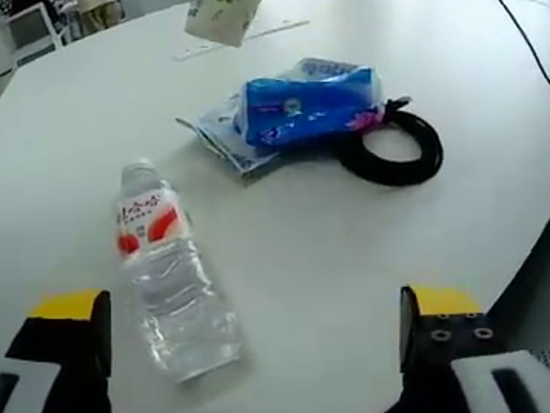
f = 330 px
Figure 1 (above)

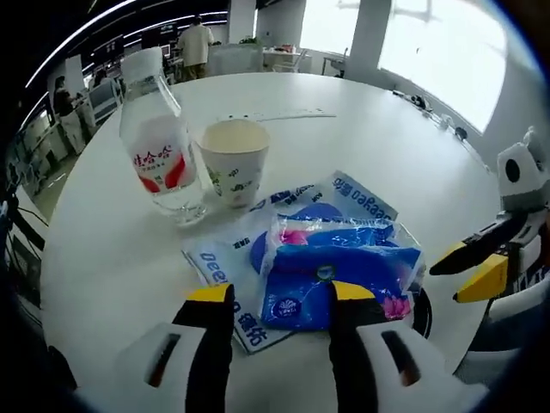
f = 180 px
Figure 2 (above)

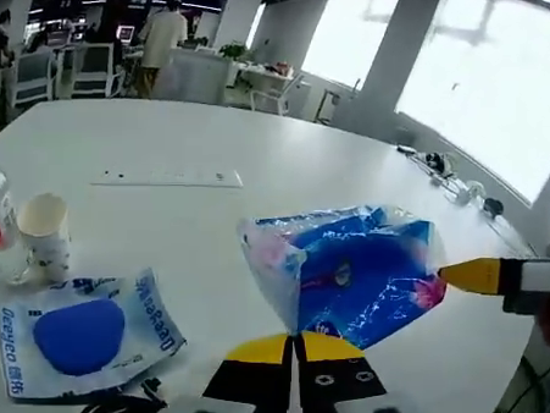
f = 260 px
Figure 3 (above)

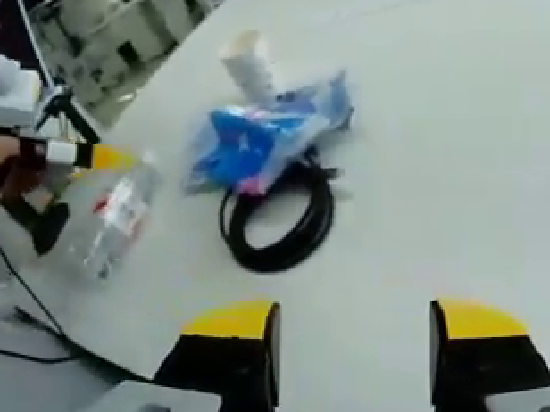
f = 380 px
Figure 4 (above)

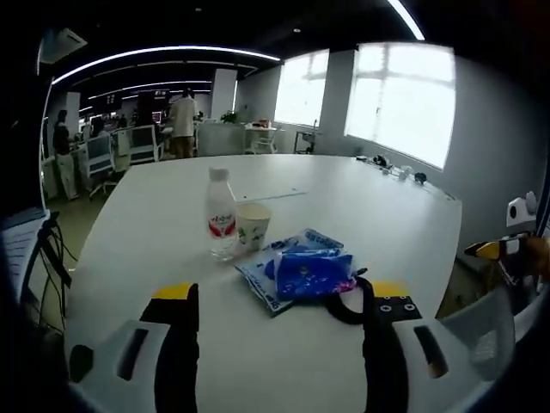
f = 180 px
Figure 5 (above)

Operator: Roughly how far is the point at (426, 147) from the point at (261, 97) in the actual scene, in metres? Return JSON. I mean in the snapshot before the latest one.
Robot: {"result_m": 0.245}
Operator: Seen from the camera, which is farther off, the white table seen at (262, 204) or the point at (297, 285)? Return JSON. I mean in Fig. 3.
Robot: {"result": "white table seen at (262, 204)"}
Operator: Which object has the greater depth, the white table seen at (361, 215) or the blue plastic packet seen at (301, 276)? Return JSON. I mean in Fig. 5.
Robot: {"result": "white table"}
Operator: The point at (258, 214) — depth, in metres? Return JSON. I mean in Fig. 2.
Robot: {"result_m": 0.191}
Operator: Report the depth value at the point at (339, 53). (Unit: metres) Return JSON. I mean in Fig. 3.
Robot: {"result_m": 3.312}
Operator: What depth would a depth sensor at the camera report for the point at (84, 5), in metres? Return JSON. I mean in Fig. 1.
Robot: {"result_m": 1.957}
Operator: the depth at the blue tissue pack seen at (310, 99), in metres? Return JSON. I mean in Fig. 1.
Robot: {"result_m": 0.308}
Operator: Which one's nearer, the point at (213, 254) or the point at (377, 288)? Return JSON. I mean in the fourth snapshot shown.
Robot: {"result": "point at (377, 288)"}
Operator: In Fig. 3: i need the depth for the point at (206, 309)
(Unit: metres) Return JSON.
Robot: {"result_m": 0.264}
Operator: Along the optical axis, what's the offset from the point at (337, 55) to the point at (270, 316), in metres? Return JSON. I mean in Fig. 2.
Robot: {"result_m": -2.269}
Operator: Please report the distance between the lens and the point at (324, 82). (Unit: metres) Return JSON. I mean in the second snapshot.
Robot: {"result_m": 0.710}
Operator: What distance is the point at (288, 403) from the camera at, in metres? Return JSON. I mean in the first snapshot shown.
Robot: {"result_m": 0.161}
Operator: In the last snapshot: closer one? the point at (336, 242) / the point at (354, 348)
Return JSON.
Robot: {"result": "point at (354, 348)"}
